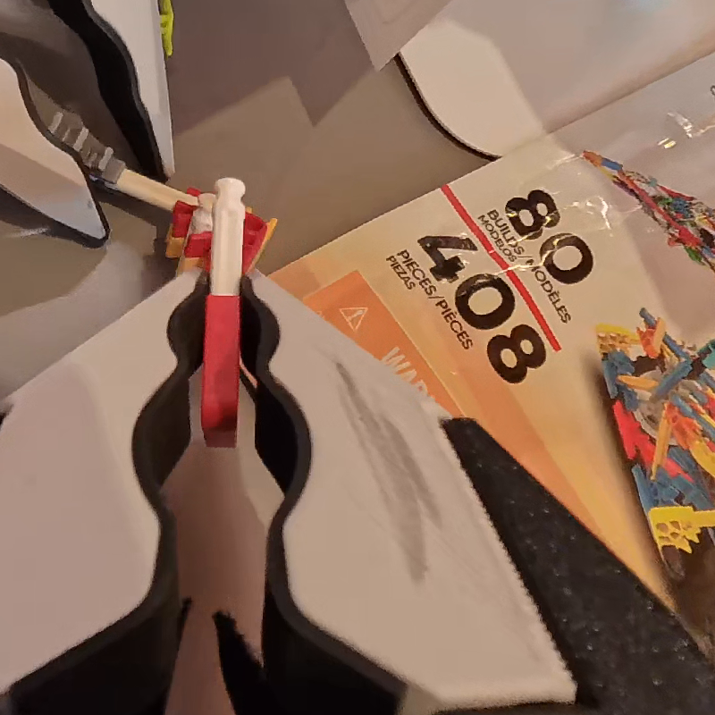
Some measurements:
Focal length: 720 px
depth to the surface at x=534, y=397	209 millimetres
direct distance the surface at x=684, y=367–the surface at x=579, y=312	38 millimetres
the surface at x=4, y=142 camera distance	141 millimetres
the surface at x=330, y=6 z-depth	233 millimetres
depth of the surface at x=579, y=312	226 millimetres
